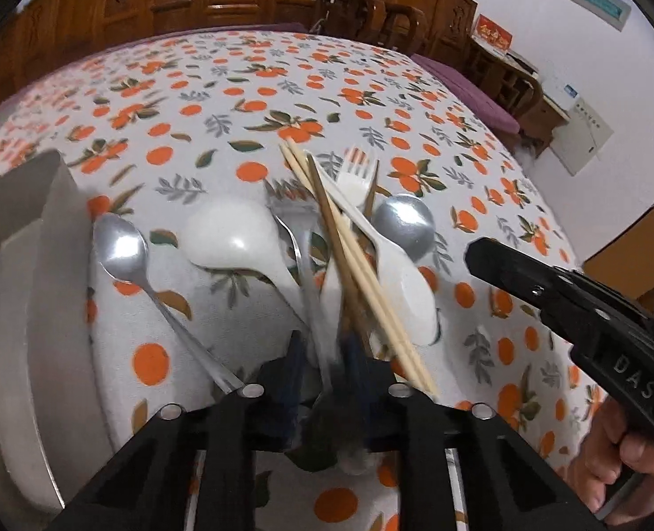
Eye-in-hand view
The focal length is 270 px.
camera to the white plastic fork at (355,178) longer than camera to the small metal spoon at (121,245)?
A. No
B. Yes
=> B.
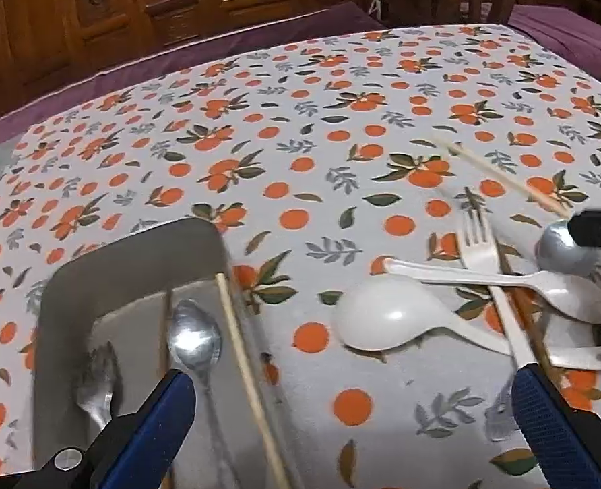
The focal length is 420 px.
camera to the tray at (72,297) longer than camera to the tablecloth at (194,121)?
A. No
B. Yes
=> A.
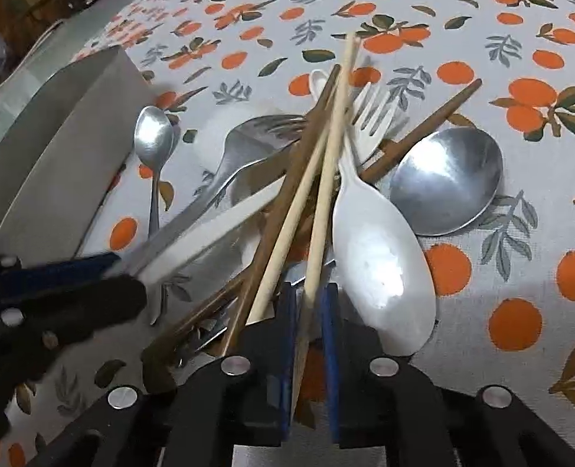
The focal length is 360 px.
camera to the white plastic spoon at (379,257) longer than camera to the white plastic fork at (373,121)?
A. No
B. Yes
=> A.
